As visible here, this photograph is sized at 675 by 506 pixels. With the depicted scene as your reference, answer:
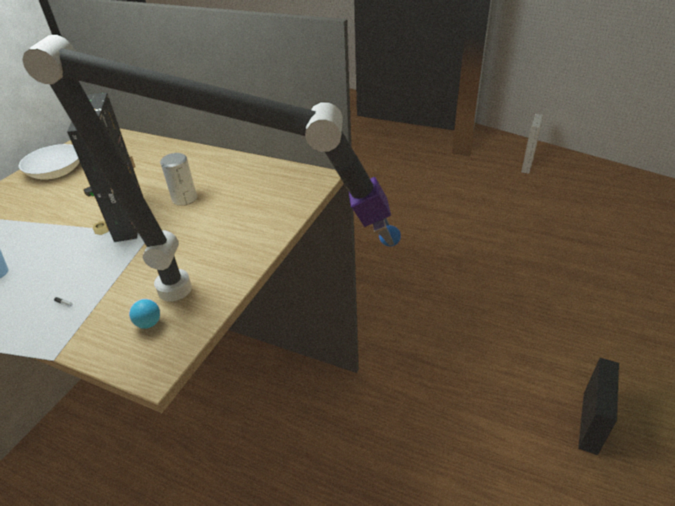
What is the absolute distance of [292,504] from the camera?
5.273 ft

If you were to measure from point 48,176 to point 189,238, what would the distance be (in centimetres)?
52.4

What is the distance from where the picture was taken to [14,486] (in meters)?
1.70

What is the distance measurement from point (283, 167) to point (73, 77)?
72.4cm

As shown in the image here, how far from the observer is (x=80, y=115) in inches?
31.51

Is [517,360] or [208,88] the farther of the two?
[517,360]

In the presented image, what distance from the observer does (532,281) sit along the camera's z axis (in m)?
2.33

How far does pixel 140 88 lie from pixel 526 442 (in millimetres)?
1617

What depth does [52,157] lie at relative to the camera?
4.978ft

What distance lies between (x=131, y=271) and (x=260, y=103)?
0.57 metres

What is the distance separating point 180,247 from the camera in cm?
118.2

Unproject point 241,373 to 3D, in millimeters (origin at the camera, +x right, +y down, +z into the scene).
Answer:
(-378, 475, 2008)

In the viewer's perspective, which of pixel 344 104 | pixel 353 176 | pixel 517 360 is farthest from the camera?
pixel 517 360

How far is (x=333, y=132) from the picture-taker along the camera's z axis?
0.75 meters

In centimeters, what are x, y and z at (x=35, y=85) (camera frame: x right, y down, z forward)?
(-93.4, -51.7, 156.9)

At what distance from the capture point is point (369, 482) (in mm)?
1649

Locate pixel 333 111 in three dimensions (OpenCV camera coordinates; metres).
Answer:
(-0.006, -0.213, 0.767)

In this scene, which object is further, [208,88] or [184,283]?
[184,283]

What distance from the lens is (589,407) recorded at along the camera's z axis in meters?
1.69

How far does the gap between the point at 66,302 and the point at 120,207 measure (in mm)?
240

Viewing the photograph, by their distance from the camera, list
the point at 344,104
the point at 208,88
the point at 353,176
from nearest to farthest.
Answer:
the point at 208,88, the point at 353,176, the point at 344,104

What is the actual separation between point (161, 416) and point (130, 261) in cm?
94.9

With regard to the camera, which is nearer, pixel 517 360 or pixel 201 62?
pixel 201 62
